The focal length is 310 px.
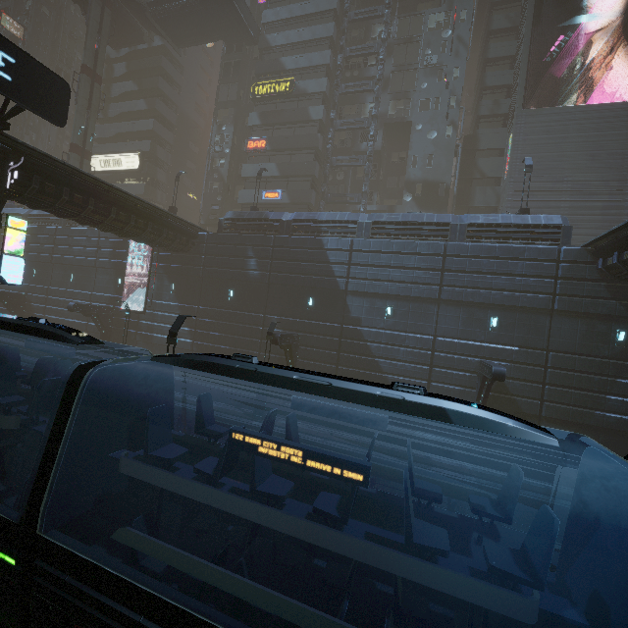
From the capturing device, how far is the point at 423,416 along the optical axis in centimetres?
427

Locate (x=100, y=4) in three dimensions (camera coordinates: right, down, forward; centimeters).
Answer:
(-2449, -3552, 3603)

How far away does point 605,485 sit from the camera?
161 inches

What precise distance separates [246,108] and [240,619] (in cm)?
4724

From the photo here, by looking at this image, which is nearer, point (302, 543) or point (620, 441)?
point (302, 543)

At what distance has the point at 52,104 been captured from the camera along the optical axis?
13.2m

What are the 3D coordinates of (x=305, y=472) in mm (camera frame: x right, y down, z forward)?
(-151, 2878, 5703)

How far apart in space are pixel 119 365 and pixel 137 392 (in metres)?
0.78

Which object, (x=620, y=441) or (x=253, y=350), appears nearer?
(x=620, y=441)

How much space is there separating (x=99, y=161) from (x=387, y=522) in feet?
189

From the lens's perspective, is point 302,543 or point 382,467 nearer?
point 382,467

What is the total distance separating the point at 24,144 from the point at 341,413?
17760 mm

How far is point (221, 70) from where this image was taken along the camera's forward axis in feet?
129

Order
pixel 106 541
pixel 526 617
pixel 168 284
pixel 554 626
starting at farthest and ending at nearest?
pixel 168 284, pixel 106 541, pixel 554 626, pixel 526 617

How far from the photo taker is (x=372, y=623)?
16.3ft

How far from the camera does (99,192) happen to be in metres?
17.6

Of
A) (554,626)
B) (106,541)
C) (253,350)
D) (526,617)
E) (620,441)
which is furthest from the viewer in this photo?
(253,350)

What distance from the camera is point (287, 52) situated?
35.3m

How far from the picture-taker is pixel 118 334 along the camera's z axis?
27.8 metres

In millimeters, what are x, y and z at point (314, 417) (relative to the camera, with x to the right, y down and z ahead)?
(31, 6470, 19625)

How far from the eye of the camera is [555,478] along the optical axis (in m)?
15.0

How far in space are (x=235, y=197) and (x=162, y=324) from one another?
67.8 ft

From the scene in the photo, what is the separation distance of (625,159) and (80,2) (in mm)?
61674
